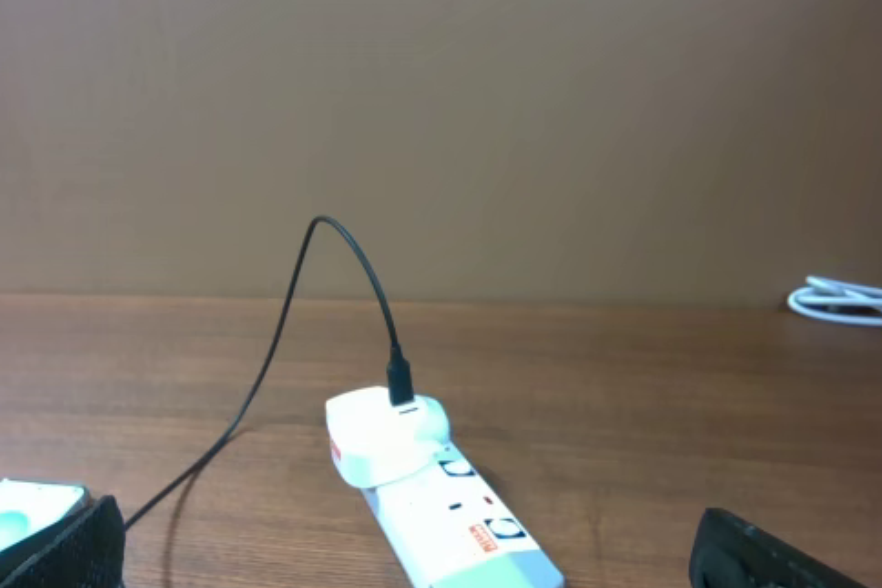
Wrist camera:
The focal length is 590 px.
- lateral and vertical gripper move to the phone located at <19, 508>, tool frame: 9.4 in left, then 7.2 in down
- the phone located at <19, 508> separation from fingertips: 14.3 in
